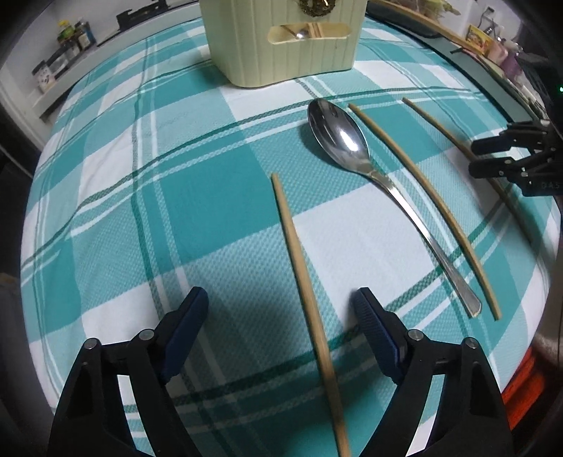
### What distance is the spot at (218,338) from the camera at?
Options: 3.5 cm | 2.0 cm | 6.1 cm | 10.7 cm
10.7 cm

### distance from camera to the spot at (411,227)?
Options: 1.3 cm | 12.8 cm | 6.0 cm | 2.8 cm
12.8 cm

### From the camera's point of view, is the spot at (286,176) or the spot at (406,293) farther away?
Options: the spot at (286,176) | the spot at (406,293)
the spot at (286,176)

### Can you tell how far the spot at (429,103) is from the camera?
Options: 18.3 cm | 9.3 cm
18.3 cm

